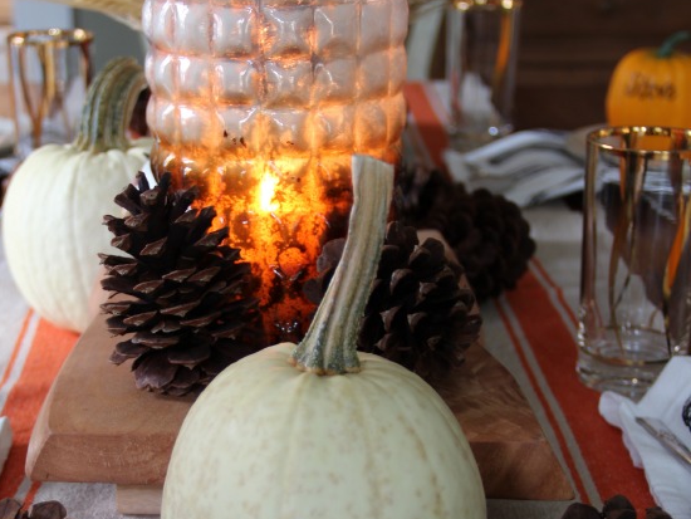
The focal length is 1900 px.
the green pumpkin stem located at [349, 277] measured length: 7 centimetres
the wood serving board located at [151, 424] vs the green pumpkin stem located at [349, 277] nearer camera: the green pumpkin stem
